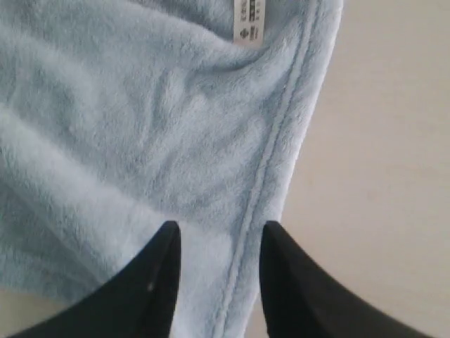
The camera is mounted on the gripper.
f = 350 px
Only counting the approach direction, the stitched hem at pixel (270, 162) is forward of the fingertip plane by 12.0 centimetres.
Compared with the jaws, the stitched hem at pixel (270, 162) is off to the right.
